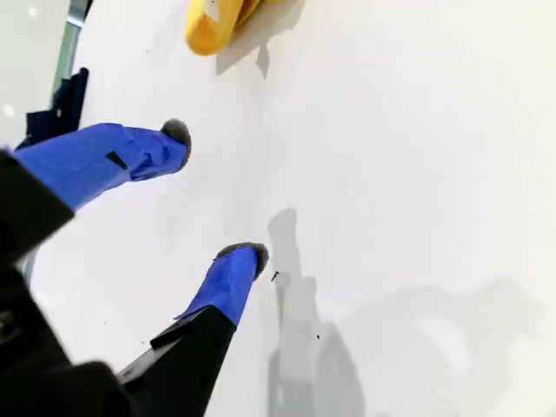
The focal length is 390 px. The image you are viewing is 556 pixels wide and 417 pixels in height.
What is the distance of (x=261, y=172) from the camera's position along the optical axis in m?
0.214

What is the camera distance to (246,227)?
8.42 inches

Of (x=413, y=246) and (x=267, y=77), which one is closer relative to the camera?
(x=413, y=246)

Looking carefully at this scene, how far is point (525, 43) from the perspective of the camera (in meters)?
0.126

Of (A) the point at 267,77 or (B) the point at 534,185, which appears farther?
(A) the point at 267,77

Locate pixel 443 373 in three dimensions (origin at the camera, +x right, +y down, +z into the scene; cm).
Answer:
(5.2, 5.3, 12.6)

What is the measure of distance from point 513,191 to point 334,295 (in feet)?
0.253

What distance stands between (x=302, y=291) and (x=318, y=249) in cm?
2.0

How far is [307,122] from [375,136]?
0.143ft

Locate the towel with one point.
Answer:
(216, 24)

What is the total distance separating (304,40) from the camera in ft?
0.682

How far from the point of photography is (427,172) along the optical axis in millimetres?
142

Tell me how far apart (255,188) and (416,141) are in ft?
0.308

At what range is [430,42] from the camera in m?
0.152

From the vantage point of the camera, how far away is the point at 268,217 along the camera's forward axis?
20.3 cm

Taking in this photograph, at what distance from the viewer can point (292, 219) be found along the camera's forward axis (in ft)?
0.620

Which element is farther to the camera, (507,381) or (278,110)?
(278,110)

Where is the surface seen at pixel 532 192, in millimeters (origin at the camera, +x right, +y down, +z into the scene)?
(75, -5, 117)
